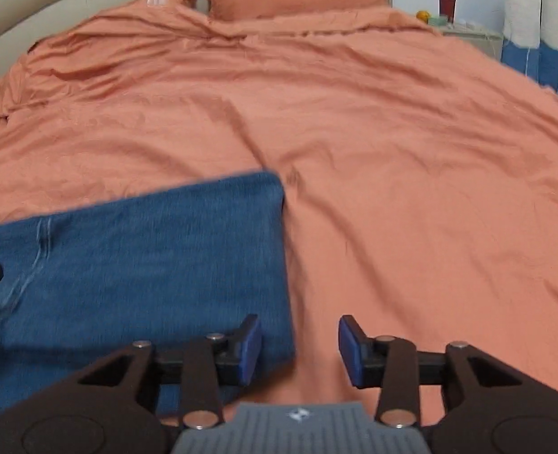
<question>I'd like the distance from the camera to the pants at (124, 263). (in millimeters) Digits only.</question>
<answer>215</answer>
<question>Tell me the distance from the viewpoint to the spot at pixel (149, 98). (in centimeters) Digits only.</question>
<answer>54.0</answer>
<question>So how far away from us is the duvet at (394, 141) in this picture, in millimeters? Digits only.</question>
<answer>324</answer>
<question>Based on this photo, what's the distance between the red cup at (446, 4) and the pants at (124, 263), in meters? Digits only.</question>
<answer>1.623</answer>
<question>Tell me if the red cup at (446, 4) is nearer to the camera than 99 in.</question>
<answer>Yes</answer>
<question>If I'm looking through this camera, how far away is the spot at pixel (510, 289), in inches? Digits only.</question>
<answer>7.2</answer>
